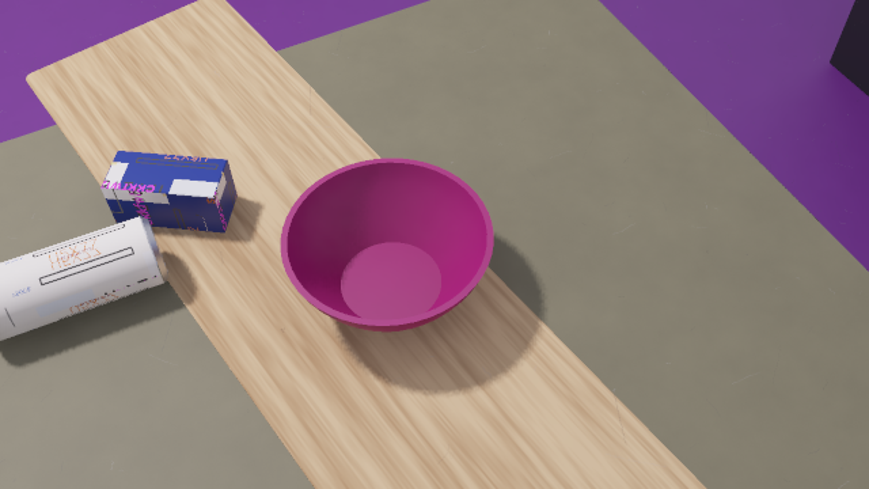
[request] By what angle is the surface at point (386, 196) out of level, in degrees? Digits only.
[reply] 59
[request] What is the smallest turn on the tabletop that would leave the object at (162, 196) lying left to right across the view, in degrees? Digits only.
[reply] 7
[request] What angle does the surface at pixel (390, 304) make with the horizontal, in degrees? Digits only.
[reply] 0
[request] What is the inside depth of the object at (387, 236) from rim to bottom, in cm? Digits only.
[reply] 6
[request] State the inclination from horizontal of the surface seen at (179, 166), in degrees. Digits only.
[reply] 0
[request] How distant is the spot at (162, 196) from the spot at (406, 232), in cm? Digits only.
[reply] 19
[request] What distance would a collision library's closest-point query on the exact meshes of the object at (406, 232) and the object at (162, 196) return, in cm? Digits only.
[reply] 7
